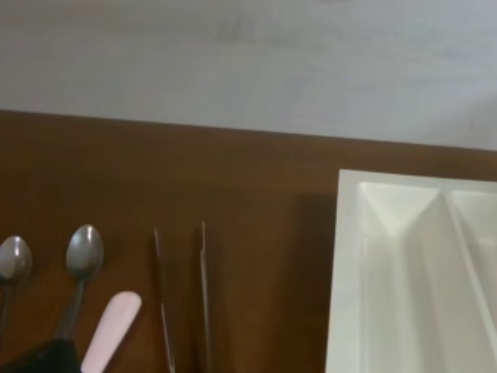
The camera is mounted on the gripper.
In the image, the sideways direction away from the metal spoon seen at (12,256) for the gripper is right.
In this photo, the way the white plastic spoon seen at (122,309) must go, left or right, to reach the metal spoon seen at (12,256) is left.
